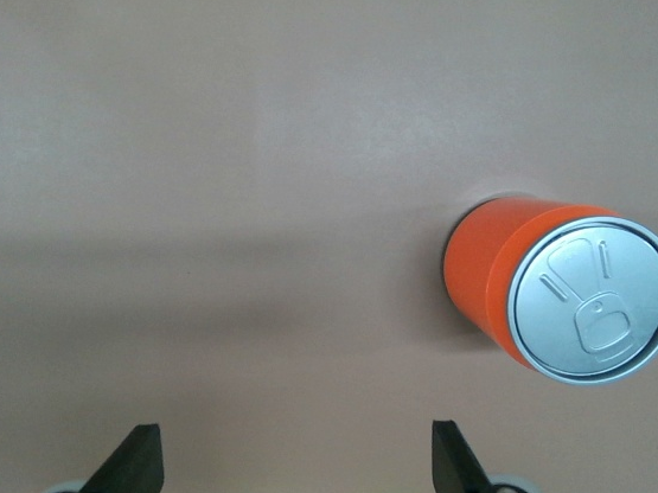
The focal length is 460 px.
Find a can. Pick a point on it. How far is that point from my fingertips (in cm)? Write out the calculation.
Where the fingertips would meet: pixel (297, 428), depth ≈ 16.4 cm
Can: pixel (570, 286), depth ≈ 42.6 cm
Forward = object depth − fingertip depth = 42.6 − 16.4 = 26.2 cm
Right of the fingertips ≈ 23.8 cm
Down from the fingertips ≈ -3.7 cm
Straight-line distance = √(forward² + right² + down²) = √(26.2² + 23.8² + (-3.7)²) = 35.6 cm
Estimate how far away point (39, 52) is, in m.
0.57
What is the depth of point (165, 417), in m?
0.67
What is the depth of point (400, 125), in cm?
58.9
